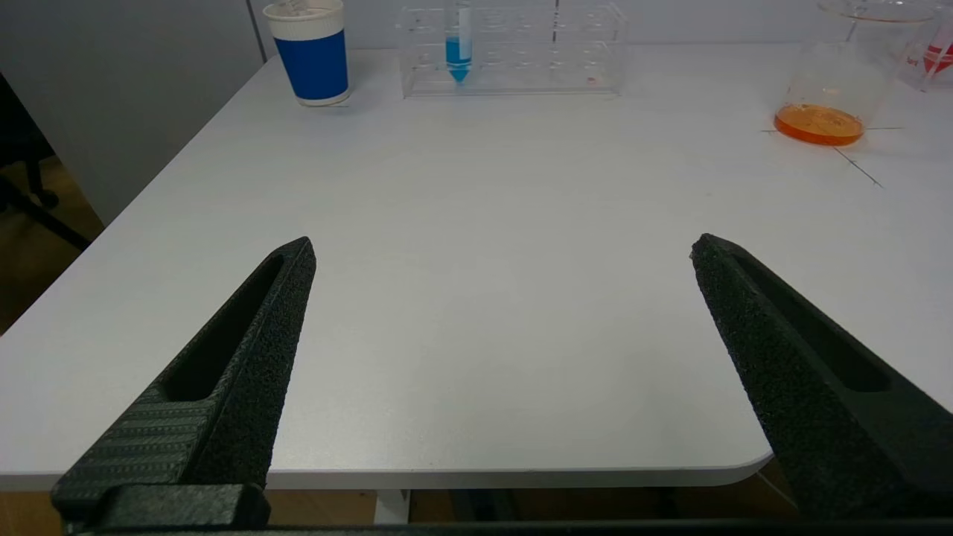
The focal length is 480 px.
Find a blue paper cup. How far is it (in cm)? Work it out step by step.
Pixel: (306, 28)
Endpoints: (280, 55), (345, 50)
Span in the image = sqrt((345 - 280)**2 + (55 - 50)**2) = 65 px
True span ~ 6.6 cm
Depth = focal length * true span / span in the image = 480 * 6.6 / 65 = 48.7 cm
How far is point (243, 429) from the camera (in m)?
0.081
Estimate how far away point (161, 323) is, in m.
0.289
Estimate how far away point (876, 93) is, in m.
0.404
